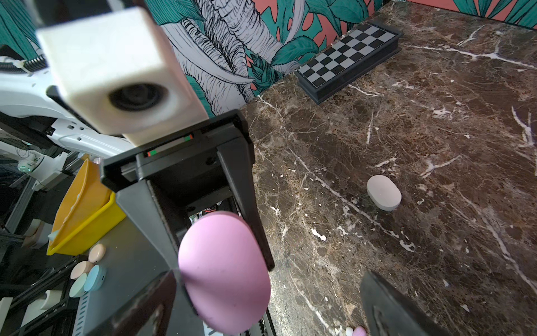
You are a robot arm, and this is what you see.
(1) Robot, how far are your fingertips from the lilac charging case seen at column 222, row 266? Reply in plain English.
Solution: The distance separating the lilac charging case seen at column 222, row 266 from the fingertips is 0.022 metres.
